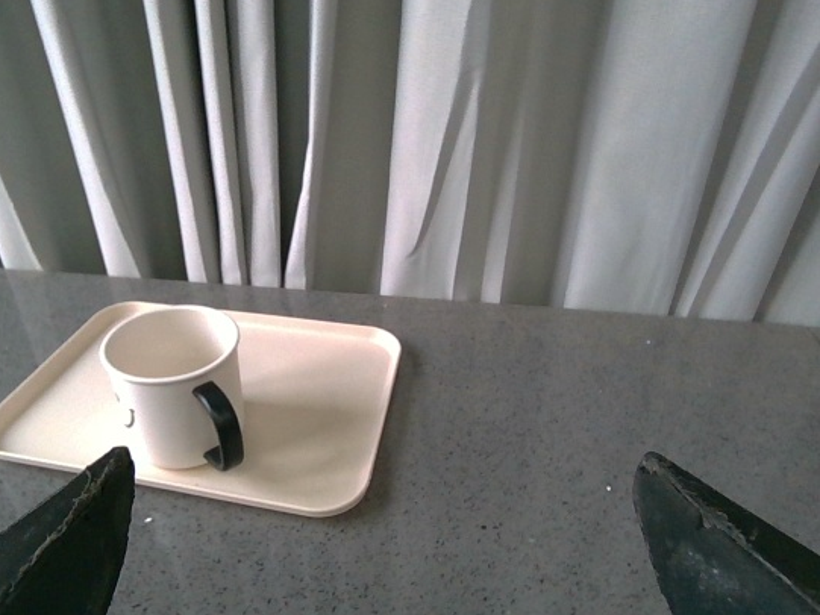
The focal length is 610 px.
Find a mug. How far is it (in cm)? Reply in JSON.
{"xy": [169, 359], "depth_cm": 45.7}
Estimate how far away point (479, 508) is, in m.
0.399
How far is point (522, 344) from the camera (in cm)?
56.5
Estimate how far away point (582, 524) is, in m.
0.385
